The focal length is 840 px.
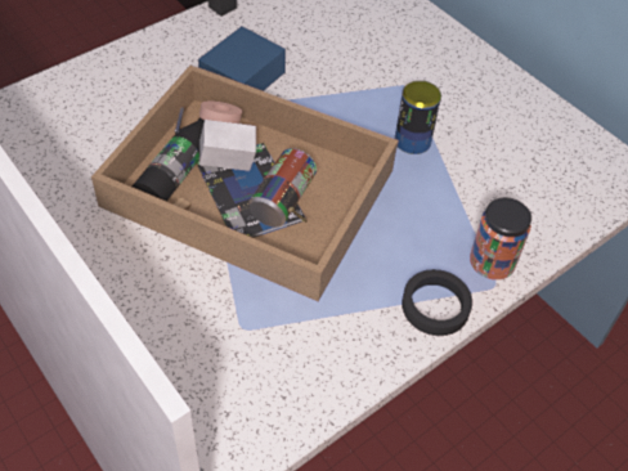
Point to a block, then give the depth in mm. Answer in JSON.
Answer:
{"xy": [221, 3], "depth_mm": 1648}

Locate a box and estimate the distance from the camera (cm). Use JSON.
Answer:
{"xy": [246, 59], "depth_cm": 150.3}

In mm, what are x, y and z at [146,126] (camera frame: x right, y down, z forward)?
(-281, -182, 1382)

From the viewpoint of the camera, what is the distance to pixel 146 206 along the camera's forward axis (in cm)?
129.1

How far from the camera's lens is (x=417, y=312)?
1237 mm

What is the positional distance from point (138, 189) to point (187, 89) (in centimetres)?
24.1

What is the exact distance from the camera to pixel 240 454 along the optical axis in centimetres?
112.0

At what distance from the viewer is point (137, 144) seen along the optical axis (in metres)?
1.378

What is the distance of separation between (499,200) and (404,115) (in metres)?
0.247

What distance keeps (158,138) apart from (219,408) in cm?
51.5

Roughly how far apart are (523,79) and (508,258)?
19.21 inches

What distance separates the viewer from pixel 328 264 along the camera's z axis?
123.5cm

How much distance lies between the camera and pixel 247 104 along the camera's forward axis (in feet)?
4.796

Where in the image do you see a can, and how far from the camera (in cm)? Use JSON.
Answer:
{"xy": [282, 187], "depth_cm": 130.1}

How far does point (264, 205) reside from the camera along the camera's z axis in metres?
1.291

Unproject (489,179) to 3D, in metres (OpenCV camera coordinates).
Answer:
(0.300, -0.096, 1.435)

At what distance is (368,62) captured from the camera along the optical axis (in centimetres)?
160.6
